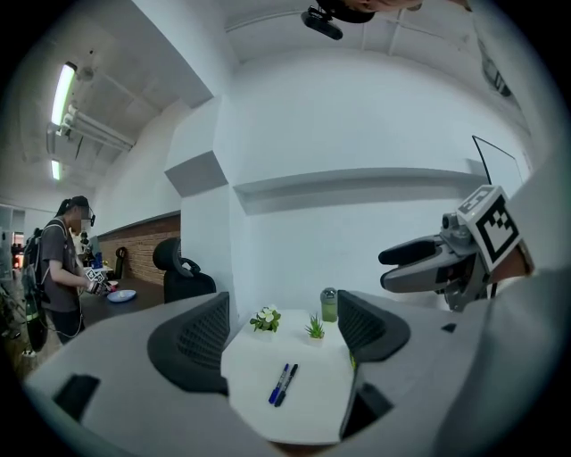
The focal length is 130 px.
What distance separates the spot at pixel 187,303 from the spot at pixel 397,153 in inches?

about 37.6 inches

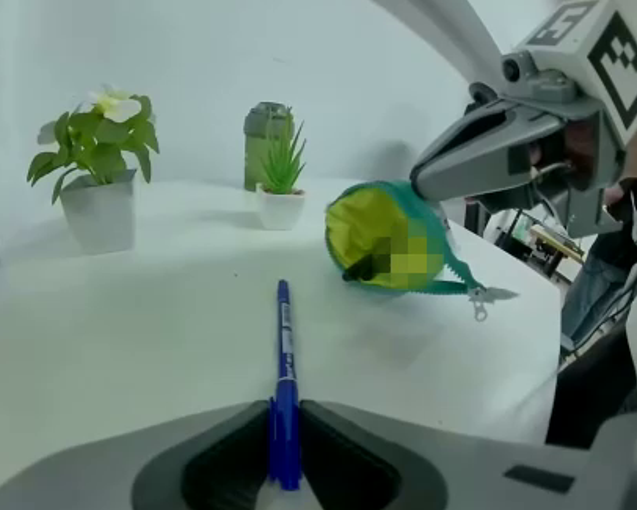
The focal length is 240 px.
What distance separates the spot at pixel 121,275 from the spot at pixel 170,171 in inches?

about 16.5 inches

